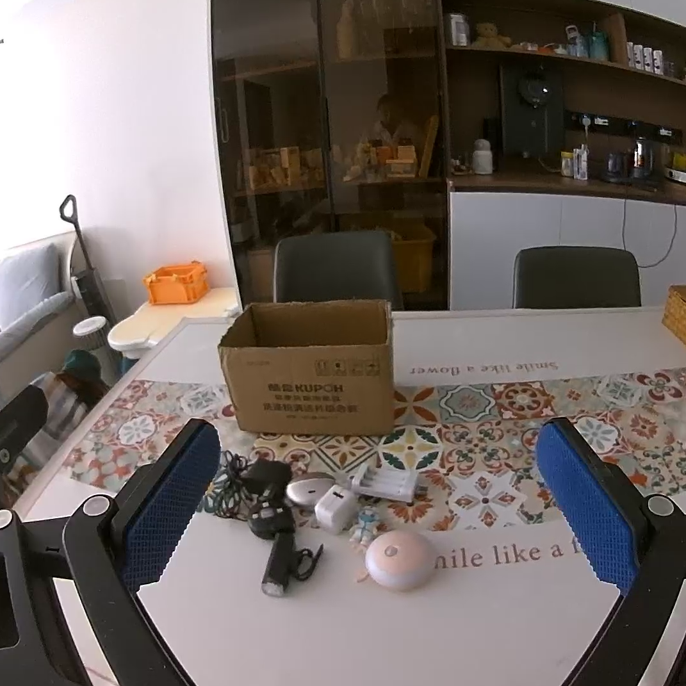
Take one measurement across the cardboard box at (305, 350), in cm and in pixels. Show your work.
Actual size ≈ 20.8 cm
Edge pixels: (304, 301), (307, 435)
Apparent size = √((307 − 304)² + (435 − 301)²) = 134 px
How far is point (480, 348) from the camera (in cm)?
76.0
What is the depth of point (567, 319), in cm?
84.5
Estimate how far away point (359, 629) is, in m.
0.285
